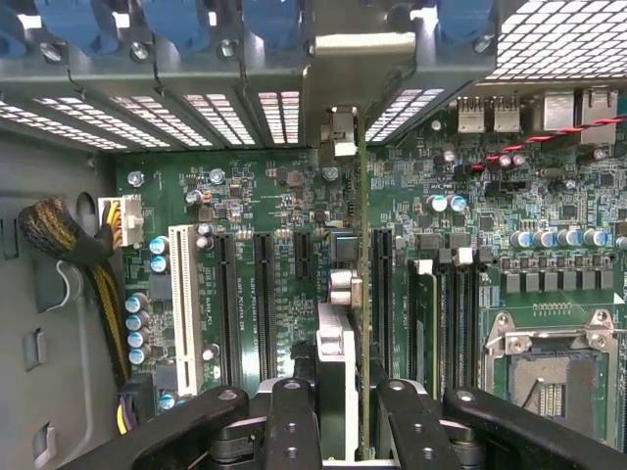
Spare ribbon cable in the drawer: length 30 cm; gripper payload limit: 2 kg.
What is the distance between the camera and point [91, 244]? Tell me briefly. Its depth is about 14.3 cm.
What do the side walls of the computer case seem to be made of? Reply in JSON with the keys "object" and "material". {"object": "computer case walls", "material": "metal"}
between point [471, 322] and point [387, 29] which is further from camera
Tell me briefly. Point [471, 322], I'd say.
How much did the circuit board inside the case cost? Can't tell from the photo.
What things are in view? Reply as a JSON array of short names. ["green motherboard", "upright expansion card", "black gripper", "metal computer case", "CPU socket", "white expansion slot", "black expansion slots", "bundle of cables", "blue clips", "capacitors", "red wire"]
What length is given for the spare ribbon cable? The spare ribbon cable is given as 30 cm long.
Measure point [351, 109] to the motherboard at pixel [245, 196], straight line. Tell me briefly. Straight line: 8.9 cm.
What's the range from the camera to the motherboard at pixel [245, 196]? Tell me briefly. The motherboard at pixel [245, 196] sits about 20.2 cm away.
